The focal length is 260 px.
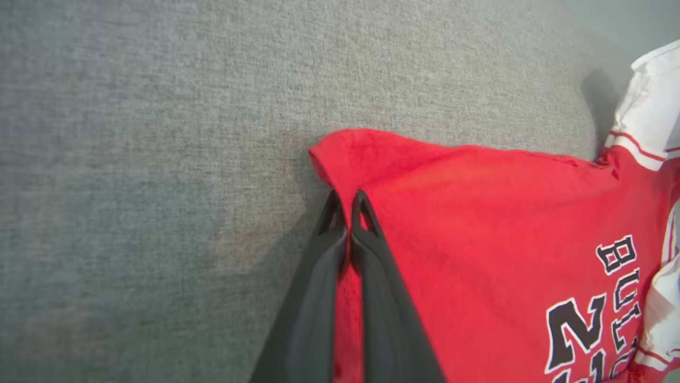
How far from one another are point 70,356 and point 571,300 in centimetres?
25.1

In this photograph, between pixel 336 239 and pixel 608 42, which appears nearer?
pixel 336 239

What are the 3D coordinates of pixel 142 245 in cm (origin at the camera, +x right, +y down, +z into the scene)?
(-6.0, 1.9, 7.7)

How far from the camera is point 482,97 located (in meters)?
0.15

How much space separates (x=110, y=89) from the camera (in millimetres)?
77

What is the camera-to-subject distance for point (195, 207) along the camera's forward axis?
84 mm

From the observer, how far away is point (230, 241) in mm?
87

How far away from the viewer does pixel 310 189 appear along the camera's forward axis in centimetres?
10.0

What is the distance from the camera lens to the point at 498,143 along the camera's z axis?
153 millimetres

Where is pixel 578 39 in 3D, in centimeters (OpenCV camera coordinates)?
(23.6, -14.1, 24.6)

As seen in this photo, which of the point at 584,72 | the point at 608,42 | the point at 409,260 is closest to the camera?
the point at 409,260

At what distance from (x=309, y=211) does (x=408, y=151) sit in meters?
0.05

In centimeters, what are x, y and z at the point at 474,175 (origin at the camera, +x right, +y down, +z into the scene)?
(7.0, -0.3, 13.5)

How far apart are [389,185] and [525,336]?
0.406ft

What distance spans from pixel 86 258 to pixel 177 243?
0.02m

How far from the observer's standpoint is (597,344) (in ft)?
0.57

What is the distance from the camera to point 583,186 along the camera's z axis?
179 mm

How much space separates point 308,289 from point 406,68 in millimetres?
113

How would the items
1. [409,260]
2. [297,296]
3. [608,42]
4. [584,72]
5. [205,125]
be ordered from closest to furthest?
1. [297,296]
2. [205,125]
3. [409,260]
4. [584,72]
5. [608,42]

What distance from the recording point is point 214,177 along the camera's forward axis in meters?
0.09

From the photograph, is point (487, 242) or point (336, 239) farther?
point (487, 242)

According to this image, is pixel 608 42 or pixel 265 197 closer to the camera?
pixel 265 197
